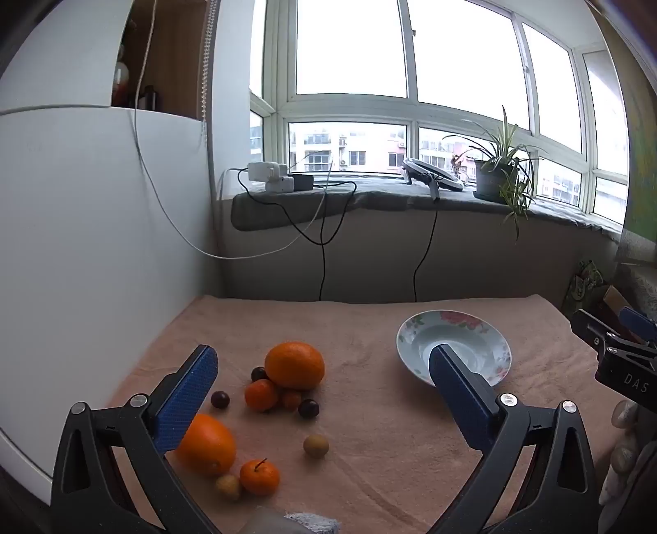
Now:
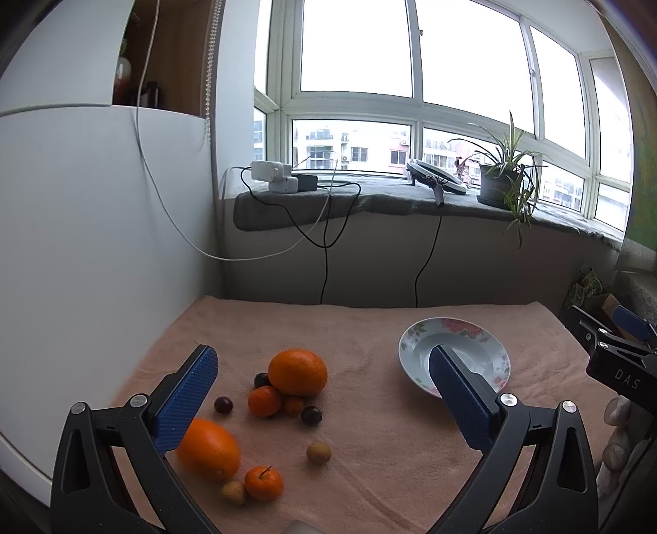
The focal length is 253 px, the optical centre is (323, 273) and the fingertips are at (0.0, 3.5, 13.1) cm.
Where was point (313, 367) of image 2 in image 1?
[310, 358]
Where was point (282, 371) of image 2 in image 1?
[278, 364]
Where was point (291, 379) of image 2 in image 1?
[288, 371]
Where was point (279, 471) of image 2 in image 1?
[275, 465]
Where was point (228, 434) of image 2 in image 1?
[224, 428]
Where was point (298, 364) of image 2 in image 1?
[294, 356]
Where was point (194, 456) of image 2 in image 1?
[190, 451]
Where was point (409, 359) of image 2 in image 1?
[407, 351]
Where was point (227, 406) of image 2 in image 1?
[223, 400]
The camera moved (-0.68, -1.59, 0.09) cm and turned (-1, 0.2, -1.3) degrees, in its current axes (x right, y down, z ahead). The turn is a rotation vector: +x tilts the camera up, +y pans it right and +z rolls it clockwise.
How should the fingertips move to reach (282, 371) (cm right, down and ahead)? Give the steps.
In image 1: (278, 364)
Lens distortion: too large to triangulate
Depth by eye ≈ 27.0 cm
Right of the camera ≈ -4.7 cm
Down from the camera ≈ 11.2 cm
Offset = (right, down, depth) - fingertips = (-4.7, 11.2, 27.0) - (0.0, 3.5, 13.1) = (-4.7, 7.7, 13.9) cm
If I closed now, would that point be between the fingertips? no
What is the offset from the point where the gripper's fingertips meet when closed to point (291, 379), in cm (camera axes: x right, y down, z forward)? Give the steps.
In image 1: (288, 371)
Lens distortion: too large to triangulate
Depth by eye ≈ 26.6 cm
Right of the camera ≈ -3.6 cm
Down from the camera ≈ 11.9 cm
Offset = (right, down, depth) - fingertips = (-3.6, 11.9, 26.6) - (0.0, 3.5, 13.1) = (-3.6, 8.4, 13.5) cm
If I closed now, would that point be between the fingertips? no
